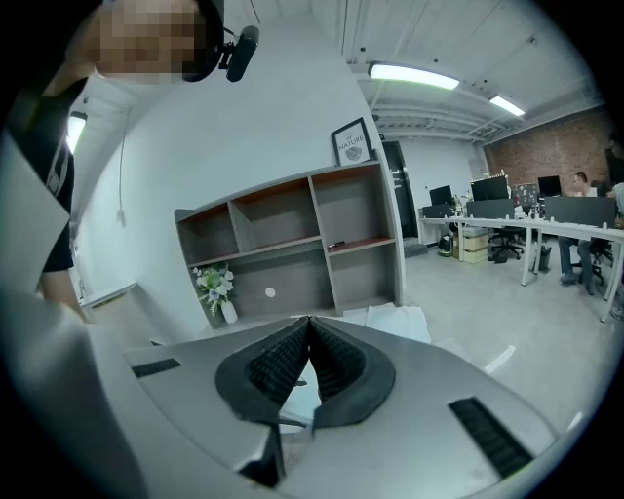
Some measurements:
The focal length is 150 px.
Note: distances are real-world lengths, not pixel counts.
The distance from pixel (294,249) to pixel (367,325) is 416 millimeters.
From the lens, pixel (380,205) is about 541 millimeters away.
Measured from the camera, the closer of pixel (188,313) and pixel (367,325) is pixel (367,325).
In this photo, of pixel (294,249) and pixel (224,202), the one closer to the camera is pixel (224,202).
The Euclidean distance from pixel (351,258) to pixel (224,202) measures 566 millimeters.
